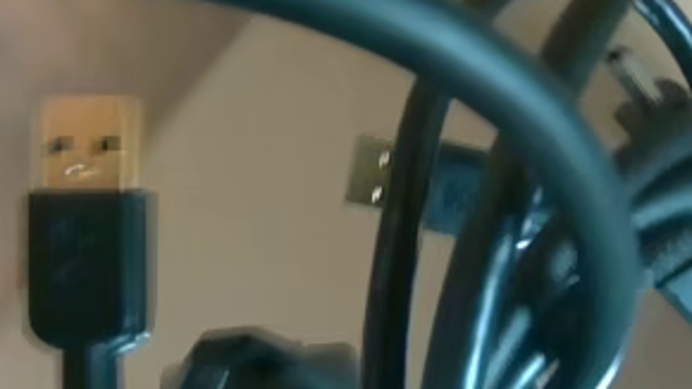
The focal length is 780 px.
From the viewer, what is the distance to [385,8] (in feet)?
0.23

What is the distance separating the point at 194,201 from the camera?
96.0 cm

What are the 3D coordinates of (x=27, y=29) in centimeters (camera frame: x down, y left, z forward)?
(-11.9, 23.2, 59.7)

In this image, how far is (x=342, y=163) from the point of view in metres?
0.97

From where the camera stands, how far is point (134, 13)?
0.72 meters

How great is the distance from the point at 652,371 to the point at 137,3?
0.75 meters

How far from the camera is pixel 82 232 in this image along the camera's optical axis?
177 millimetres

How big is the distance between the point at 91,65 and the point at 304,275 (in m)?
0.36

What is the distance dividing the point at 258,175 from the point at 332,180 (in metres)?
0.09

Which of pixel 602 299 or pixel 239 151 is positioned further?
pixel 239 151

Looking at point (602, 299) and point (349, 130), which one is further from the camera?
point (349, 130)

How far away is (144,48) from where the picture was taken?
79.2cm

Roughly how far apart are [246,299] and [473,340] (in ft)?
2.89

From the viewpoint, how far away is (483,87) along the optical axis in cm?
7.3

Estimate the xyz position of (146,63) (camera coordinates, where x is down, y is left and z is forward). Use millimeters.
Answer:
(-132, 201, 819)

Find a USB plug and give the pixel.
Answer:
(89,189)

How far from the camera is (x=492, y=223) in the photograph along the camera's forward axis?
0.08 metres
